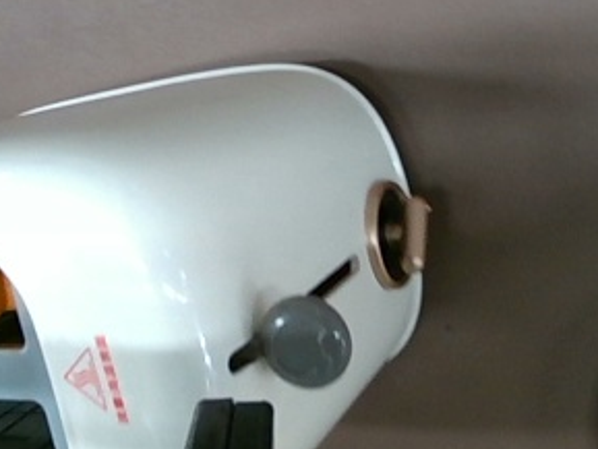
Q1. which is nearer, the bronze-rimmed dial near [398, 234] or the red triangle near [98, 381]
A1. the red triangle

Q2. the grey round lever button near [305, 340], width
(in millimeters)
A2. 24 millimeters

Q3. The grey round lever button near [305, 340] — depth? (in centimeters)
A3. 19.5 centimeters

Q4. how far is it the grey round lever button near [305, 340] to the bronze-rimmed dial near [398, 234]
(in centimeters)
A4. 9.7 centimeters

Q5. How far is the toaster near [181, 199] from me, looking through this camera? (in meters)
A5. 0.203 meters

